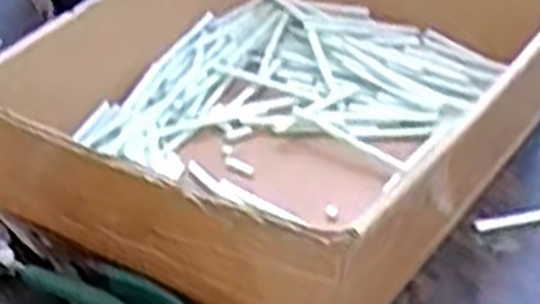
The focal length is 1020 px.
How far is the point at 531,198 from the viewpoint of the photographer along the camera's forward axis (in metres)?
0.646

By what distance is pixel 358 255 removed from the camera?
468mm

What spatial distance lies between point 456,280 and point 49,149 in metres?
0.231

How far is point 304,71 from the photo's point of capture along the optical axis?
2.385 ft

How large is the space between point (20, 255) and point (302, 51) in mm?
287

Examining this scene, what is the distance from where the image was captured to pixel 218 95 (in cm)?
69.4

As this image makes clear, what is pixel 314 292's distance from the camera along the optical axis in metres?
0.478

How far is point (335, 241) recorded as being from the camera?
45.8 centimetres

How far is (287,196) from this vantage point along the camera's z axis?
2.021 ft

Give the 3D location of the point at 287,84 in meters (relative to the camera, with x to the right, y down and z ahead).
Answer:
(0.011, -0.046, 0.717)

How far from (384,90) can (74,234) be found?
25.4 centimetres

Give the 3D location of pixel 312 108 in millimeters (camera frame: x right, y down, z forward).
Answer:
(27, -28, 685)

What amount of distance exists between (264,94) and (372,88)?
0.238 ft

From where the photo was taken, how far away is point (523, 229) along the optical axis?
2.030 ft

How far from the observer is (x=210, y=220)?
0.490 meters

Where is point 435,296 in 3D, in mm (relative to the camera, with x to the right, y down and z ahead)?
(88, 78, 561)
